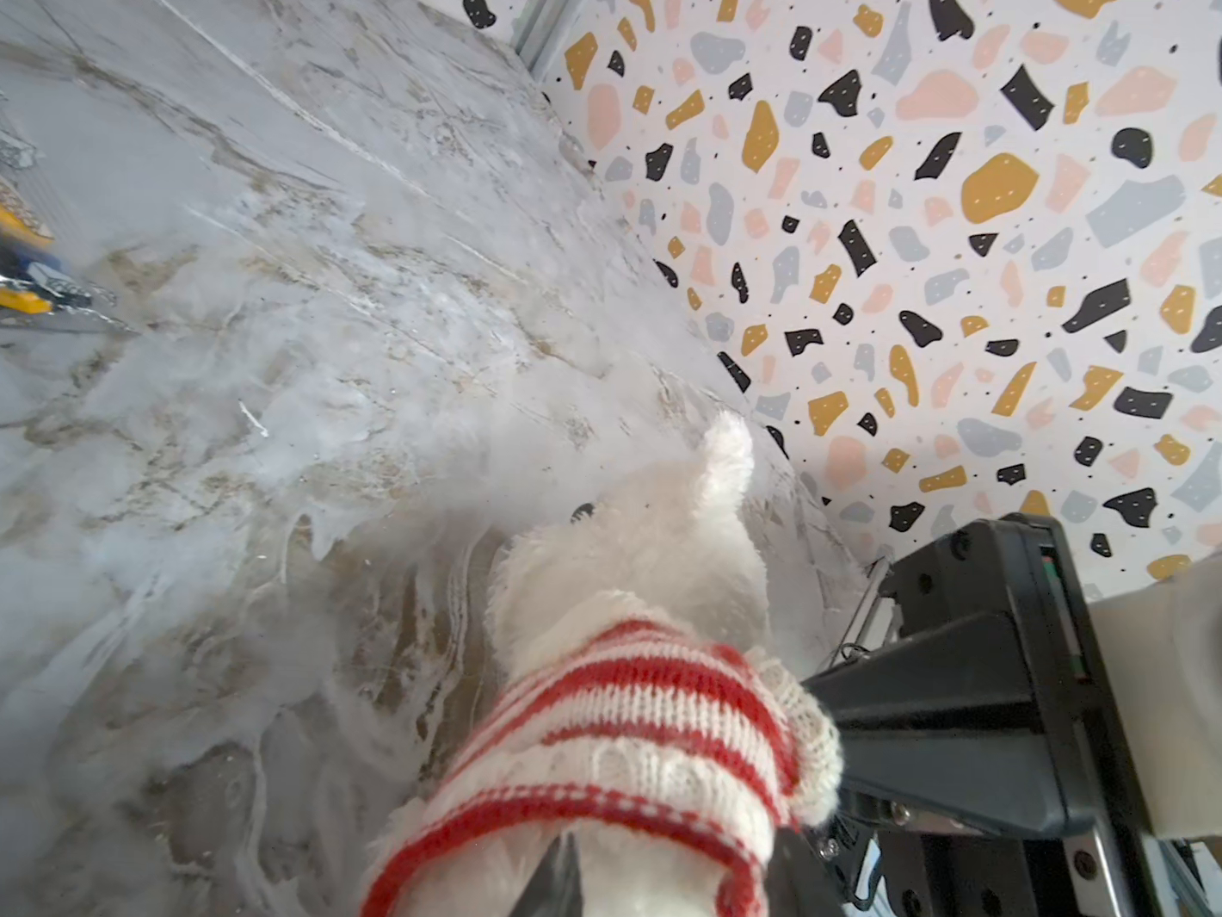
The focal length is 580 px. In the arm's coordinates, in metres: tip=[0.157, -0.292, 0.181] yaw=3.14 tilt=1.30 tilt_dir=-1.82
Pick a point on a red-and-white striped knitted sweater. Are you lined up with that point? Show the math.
Red-and-white striped knitted sweater: at (627, 712)
Where the gripper would land, going straight down: (609, 897)
Gap right in the image ≈ -0.006 m (as if seen from straight overhead; perspective puts the point's pixel right of the landing spot)
Gap up in the image ≈ 0.027 m
Image right, in the arm's axes = (cos(yaw), sin(yaw)) = (cos(3.14), sin(3.14)) = (-1.000, 0.002)
Image up, in the arm's axes = (-sin(yaw), cos(yaw)) = (-0.002, -1.000)
Move = gap right * image right + gap up * image up = -0.006 * (-1.000, 0.002) + 0.027 * (-0.002, -1.000) = (0.006, -0.027) m
Target = tip + move = (0.157, -0.292) + (0.006, -0.027) = (0.163, -0.319) m
Distance to move = sqrt(0.006^2 + (-0.027)^2) = 0.028 m
Lined up (within 0.02 m)? 0.028 >= 0.02, so no
